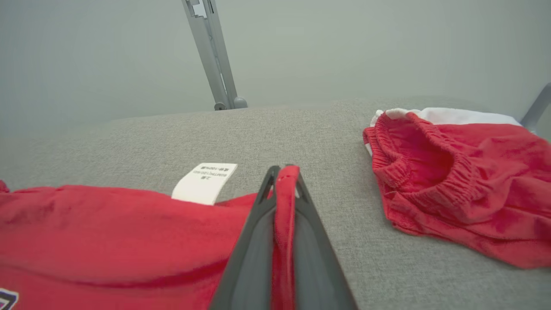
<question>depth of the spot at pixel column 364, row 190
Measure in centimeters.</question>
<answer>19.5 cm</answer>
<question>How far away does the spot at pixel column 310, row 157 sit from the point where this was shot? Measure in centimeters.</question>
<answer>23.5 cm</answer>
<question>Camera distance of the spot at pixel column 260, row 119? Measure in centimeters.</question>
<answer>31.8 cm</answer>
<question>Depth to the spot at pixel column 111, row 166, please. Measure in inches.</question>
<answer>10.1 in</answer>
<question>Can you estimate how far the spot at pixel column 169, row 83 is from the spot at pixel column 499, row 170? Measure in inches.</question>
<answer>28.1 in</answer>
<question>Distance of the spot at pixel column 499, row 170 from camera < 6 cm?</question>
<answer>no</answer>
